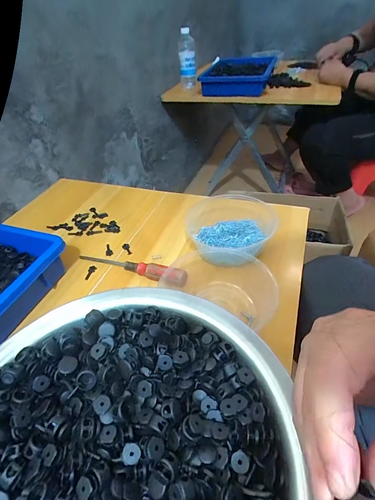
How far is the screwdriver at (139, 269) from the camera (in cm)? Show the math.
Edge pixels: (80, 255), (186, 282)
Physical size across the view ≈ 17.5 cm
Apparent size = √((186 - 80)² + (282 - 255)²) = 109 px
Focal length ≈ 280 px
Distance = focal length × physical size / apparent size = 280 × 17.5 / 109 = 45.0 cm
